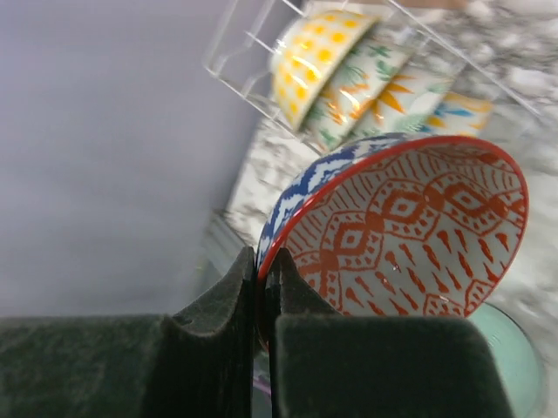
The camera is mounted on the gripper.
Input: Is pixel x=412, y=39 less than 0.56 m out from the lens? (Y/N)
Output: Y
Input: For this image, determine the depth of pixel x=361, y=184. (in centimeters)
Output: 16.5 cm
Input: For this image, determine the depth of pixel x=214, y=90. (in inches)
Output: 23.3 in
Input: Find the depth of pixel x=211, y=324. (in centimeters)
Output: 7.0 cm
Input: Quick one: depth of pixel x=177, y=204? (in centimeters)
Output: 66.0 cm
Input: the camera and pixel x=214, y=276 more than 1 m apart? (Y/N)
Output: N
